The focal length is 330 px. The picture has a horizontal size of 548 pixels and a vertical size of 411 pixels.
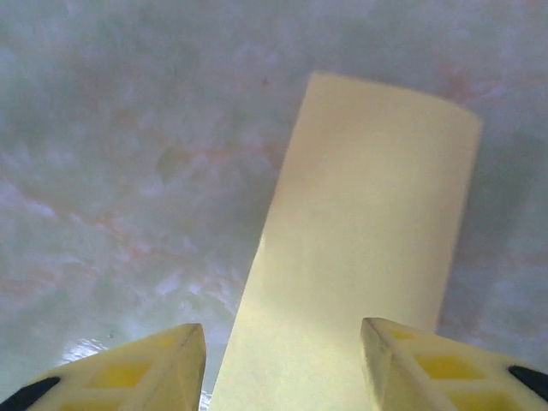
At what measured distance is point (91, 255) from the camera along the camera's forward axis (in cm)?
17.9

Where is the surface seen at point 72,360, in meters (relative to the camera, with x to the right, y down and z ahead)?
(-0.106, 0.080, 0.171)

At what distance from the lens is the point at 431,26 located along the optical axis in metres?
0.196

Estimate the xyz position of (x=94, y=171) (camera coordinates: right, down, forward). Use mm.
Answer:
(-102, -19, 186)

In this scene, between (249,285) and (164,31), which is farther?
(164,31)

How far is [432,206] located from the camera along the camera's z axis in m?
0.180

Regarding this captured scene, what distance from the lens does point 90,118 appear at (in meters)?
0.190

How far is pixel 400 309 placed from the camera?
6.80 inches

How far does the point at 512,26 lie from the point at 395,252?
0.152m

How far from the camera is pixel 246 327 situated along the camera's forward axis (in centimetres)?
17.2

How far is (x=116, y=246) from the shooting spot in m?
0.179

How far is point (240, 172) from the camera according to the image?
18.5 centimetres

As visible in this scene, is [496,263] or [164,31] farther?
[164,31]

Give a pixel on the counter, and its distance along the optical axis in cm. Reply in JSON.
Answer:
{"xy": [128, 128], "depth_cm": 18.9}

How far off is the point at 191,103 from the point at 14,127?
103 millimetres

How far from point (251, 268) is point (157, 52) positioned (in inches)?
5.42

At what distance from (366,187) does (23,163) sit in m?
0.193
